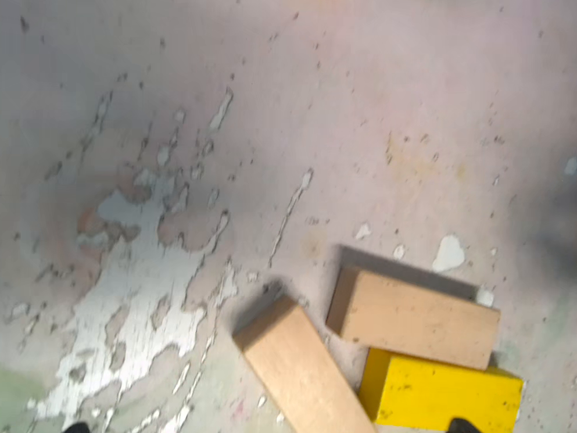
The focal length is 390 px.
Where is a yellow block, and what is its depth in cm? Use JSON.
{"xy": [414, 391], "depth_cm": 18.6}
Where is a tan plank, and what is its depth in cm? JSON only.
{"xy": [282, 347], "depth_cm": 16.3}
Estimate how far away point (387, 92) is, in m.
0.182
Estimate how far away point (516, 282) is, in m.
0.224
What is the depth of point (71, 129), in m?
0.137
